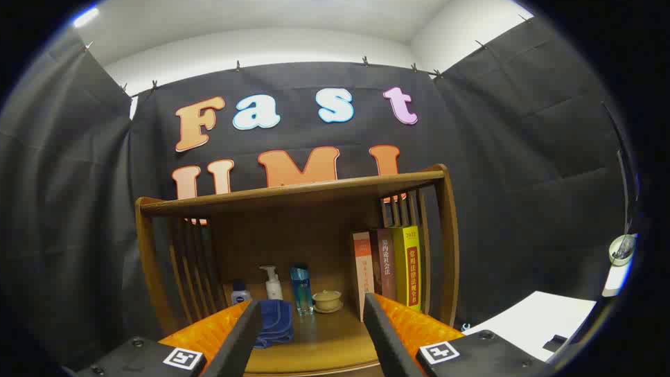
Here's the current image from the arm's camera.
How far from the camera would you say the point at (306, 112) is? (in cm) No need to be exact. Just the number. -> 121
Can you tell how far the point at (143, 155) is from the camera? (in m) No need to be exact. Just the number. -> 0.92
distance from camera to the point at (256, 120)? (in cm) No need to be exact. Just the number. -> 114
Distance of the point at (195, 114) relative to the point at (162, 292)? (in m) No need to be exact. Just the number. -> 1.18
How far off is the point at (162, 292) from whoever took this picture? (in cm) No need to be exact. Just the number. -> 31
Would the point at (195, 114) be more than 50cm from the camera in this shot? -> Yes
